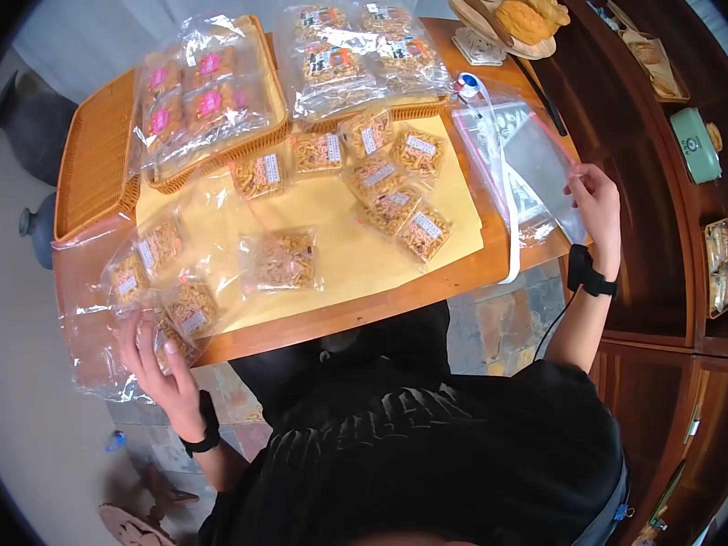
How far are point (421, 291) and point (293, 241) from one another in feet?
0.632

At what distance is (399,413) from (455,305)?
0.912 m

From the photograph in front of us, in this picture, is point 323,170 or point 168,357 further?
point 323,170

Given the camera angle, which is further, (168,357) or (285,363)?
(285,363)

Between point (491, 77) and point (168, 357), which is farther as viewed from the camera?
point (491, 77)

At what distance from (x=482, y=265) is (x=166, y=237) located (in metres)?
0.483

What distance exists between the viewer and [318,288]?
0.374 meters

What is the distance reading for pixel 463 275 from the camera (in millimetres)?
406

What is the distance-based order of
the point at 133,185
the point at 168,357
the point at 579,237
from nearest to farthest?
1. the point at 168,357
2. the point at 133,185
3. the point at 579,237

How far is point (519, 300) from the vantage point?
1.181 meters

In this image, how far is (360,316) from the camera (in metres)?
0.390

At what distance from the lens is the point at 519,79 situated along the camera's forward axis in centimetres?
43.8

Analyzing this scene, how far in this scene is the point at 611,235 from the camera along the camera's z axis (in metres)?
0.264

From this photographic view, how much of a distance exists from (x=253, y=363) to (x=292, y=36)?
59.2cm

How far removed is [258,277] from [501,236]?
1.235 feet

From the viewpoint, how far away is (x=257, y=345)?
37.3 cm

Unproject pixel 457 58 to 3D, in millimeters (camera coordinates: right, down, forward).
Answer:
(183, -432, 420)

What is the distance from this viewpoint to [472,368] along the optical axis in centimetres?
112.1

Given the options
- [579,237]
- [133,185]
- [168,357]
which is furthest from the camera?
[579,237]

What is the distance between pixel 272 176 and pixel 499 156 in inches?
14.69

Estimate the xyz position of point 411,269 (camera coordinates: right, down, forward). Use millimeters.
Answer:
(67, -5, 398)

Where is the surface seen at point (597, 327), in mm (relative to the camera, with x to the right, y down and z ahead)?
(350, 84, 308)

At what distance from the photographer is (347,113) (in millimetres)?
327
